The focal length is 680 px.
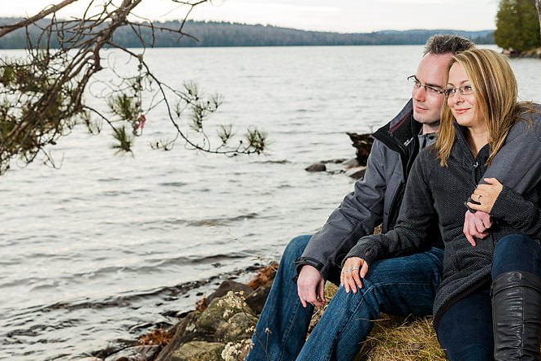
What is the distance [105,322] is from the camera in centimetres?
714

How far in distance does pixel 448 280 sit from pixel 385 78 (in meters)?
51.5

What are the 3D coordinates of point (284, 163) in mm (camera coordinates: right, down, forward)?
(356, -408, 16809)

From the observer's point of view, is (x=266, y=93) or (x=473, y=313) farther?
(x=266, y=93)

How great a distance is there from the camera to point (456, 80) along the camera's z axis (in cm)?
288

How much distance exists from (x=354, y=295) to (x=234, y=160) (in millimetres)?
14806

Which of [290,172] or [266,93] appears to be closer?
[290,172]

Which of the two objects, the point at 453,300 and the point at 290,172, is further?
the point at 290,172

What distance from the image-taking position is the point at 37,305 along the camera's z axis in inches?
304

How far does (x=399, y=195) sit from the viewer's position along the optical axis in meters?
3.38

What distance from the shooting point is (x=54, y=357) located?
6.38 metres

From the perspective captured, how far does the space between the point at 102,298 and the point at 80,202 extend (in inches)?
227

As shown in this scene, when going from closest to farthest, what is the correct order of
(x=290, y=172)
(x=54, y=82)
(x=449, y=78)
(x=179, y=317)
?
1. (x=449, y=78)
2. (x=54, y=82)
3. (x=179, y=317)
4. (x=290, y=172)

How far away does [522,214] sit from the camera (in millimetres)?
2630

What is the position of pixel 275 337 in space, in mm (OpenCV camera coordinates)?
(26, 760, 3267)

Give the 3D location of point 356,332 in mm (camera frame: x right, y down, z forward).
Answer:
(370, 654, 2888)

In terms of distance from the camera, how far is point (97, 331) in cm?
692

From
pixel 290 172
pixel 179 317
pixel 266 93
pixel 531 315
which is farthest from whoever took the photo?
pixel 266 93

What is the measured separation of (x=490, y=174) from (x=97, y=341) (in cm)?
497

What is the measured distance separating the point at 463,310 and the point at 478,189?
49 cm

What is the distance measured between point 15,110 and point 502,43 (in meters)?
65.3

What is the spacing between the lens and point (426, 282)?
9.89ft

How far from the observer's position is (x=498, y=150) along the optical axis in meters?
2.84
